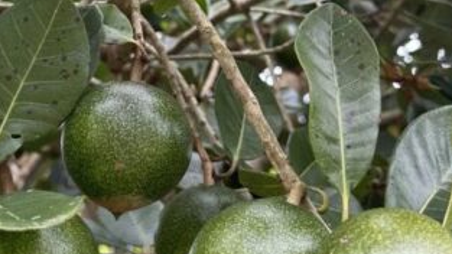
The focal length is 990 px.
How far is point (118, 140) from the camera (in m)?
0.42
